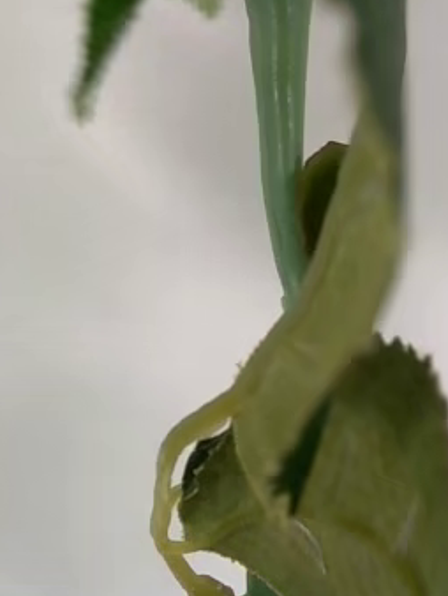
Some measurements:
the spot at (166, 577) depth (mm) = 166
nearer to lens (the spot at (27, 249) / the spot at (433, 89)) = spot at (433, 89)
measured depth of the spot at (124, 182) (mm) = 147
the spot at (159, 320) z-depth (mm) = 152
